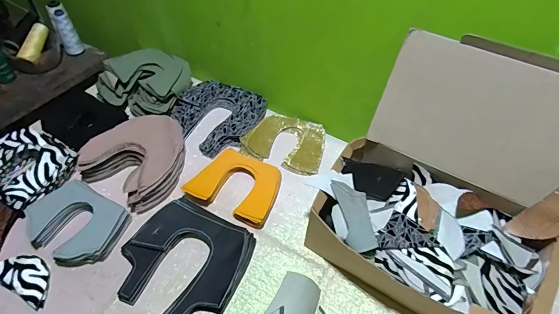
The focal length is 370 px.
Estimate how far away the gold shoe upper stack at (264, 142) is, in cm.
77.4
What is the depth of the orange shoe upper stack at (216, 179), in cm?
68.6
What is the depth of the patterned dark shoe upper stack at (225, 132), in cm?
80.4
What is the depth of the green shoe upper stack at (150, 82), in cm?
83.5
